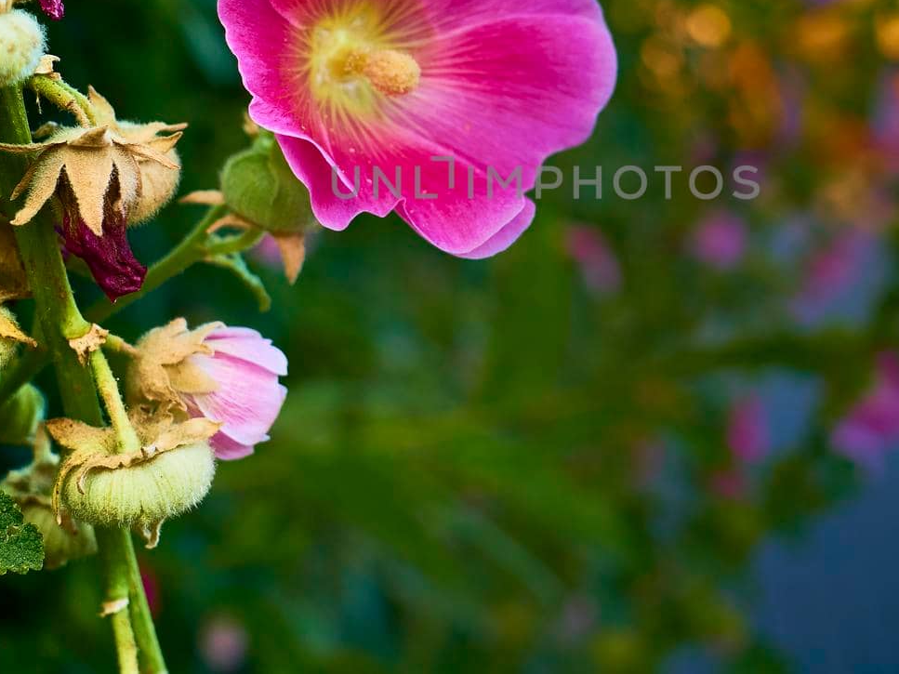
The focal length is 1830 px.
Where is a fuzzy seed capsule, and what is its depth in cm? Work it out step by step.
Location: (142, 488)
Edges: (68, 509), (215, 469)
Size in the image = sqrt((215 - 68)^2 + (509 - 469)^2) = 152 px
Real size: about 2.6 cm
Depth = focal length * real size / size in the image = 1830 * 2.6 / 152 = 31.3 cm
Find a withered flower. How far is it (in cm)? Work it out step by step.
Location: (100, 187)
Edges: (99, 286), (102, 98)
Size in the image = sqrt((102 - 99)^2 + (286 - 98)^2) = 188 px
Real size: about 3.3 cm
Depth = focal length * real size / size in the image = 1830 * 3.3 / 188 = 32.1 cm
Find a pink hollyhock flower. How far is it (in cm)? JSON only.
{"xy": [420, 41], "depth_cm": 41.2}
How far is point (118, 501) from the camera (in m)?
0.312
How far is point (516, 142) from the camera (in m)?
0.394
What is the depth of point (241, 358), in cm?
35.3
